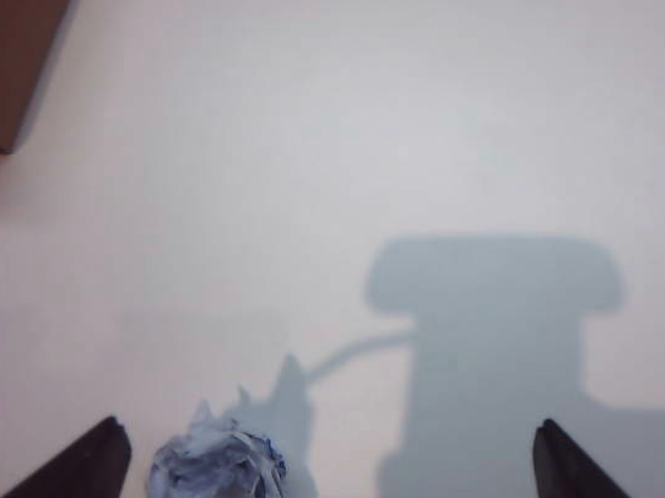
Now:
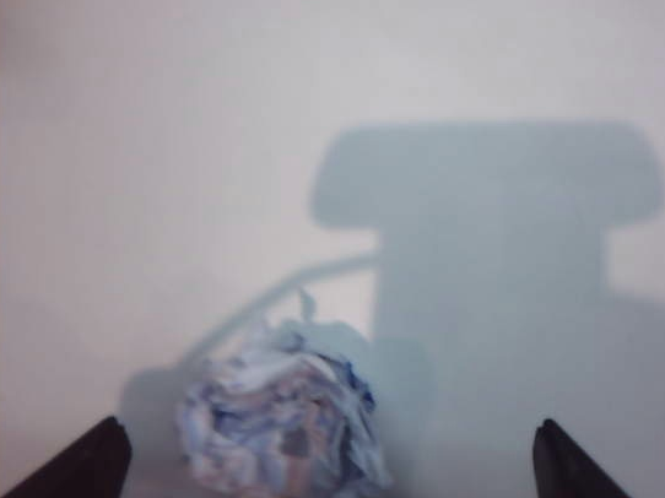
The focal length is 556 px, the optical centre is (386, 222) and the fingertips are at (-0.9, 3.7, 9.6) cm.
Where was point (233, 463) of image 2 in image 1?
out of view
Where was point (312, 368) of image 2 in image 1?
[240, 442]
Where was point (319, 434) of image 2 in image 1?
[243, 489]
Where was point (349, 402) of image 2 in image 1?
[265, 468]
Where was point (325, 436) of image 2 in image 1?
[247, 490]
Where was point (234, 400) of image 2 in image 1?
[185, 465]
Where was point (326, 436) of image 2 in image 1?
[248, 490]
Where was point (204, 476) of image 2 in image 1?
out of view
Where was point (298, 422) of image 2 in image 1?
[229, 481]
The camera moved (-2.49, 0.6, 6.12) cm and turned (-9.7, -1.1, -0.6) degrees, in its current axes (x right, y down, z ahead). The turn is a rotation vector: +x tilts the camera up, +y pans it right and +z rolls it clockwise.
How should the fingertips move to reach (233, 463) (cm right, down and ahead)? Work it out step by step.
Match in image 1: out of view, so can't triangulate
Depth ≈ 10.5 cm
Right of the camera = (x − centre x) × depth / focal length = (233 − 386) × 10.5 / 556 = -2.9 cm
Down from the camera = (y − centre y) × depth / focal length = (463 − 222) × 10.5 / 556 = 4.6 cm
From the fingertips = (right, down, depth) − fingertips = (-2.9, 4.6, 10.5) − (-0.9, 3.7, 9.6) = (-2.0, 0.9, 0.9) cm
If I closed now, would that point be between the fingertips? maybe
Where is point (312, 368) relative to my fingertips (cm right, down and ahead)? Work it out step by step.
Match in image 1: (240, 442)
Lens distortion: small
Without the rotation = (240, 442) rotated by (9.7, 1.1, 0.6) degrees = (257, 337)
Parallax in x = 257 − 312 = -55 px
Pixels from centre = 257 − 386 = -129 px
Depth = (focal length × move right − pixels from centre × move ahead) / parallax = (556 × (-2.49) − (-129) × 6.12) / (-55) = (-1384.44 − (-789.48)) / (-55) = -594.96 / (-55) = 10.8 cm
Right of the camera = (x − centre x) × depth / focal length = (312 − 386) × 10.8 / 556 = -1.4 cm
Down from the camera = (y − centre y) × depth / focal length = (368 − 222) × 10.8 / 556 = 2.8 cm
From the fingertips = (right, down, depth) − fingertips = (-1.4, 2.8, 10.8) − (-0.9, 3.7, 9.6) = (-0.5, -0.9, 1.2) cm
If I closed now, would that point be between the fingertips? maybe
